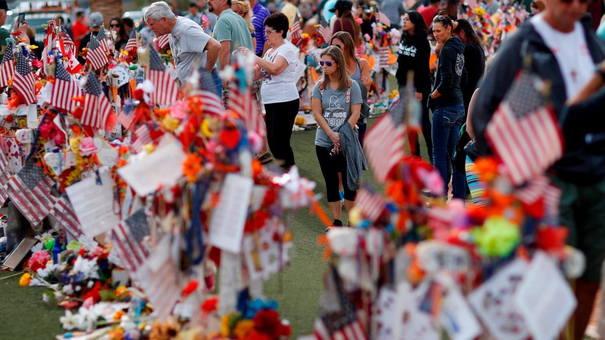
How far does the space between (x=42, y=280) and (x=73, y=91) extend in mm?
1457

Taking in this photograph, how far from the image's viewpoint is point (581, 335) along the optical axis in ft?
22.2

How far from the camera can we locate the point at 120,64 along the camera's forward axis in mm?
16500

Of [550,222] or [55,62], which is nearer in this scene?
[550,222]

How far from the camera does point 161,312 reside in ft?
22.8

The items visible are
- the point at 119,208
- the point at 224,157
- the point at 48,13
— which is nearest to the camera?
the point at 224,157

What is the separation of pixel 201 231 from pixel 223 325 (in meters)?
0.48

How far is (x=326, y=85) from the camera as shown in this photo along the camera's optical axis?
1159 centimetres

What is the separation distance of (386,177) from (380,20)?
1787cm

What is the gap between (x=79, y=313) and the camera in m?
8.70

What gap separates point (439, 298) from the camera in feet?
16.9

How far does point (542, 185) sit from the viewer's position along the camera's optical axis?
16.8ft

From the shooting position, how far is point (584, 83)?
5.93 metres

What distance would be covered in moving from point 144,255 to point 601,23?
3.42m

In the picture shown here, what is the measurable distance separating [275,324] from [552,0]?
2056 millimetres

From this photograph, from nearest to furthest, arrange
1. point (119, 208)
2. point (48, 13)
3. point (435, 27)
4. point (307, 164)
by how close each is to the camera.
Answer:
point (119, 208) → point (435, 27) → point (307, 164) → point (48, 13)

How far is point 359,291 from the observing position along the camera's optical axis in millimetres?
6094

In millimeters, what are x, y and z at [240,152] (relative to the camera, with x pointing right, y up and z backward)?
(-294, 82, -6191)

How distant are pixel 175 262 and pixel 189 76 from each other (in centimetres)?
704

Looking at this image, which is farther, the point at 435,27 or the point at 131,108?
the point at 435,27

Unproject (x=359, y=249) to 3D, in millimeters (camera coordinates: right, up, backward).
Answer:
(252, -351, -5734)

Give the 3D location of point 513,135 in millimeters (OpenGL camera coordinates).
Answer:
(853, 141, -5258)

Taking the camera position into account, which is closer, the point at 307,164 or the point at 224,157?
the point at 224,157
